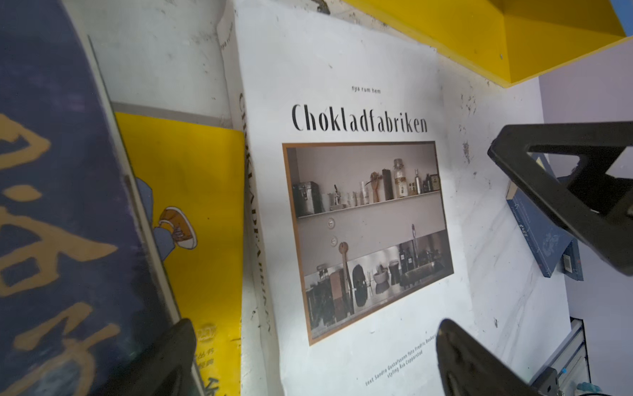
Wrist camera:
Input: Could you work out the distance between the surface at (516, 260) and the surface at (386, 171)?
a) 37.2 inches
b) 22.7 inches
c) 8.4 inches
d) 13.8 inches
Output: d
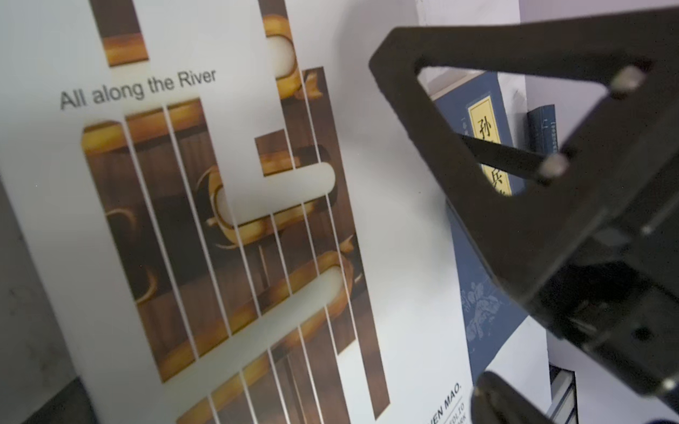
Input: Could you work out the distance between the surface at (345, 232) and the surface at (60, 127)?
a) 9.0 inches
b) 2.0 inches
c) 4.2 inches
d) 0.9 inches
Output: c
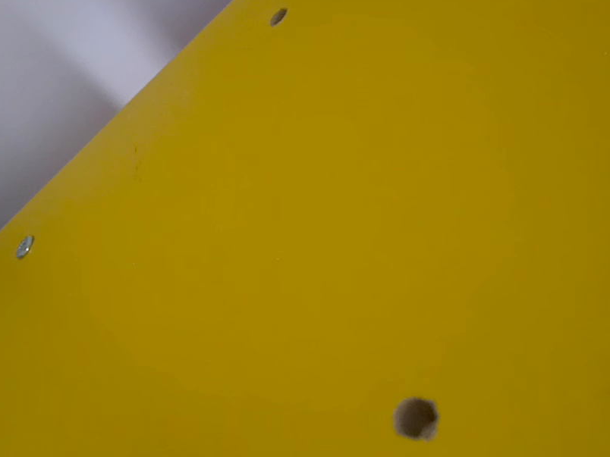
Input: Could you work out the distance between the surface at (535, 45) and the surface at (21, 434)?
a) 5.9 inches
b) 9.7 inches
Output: a
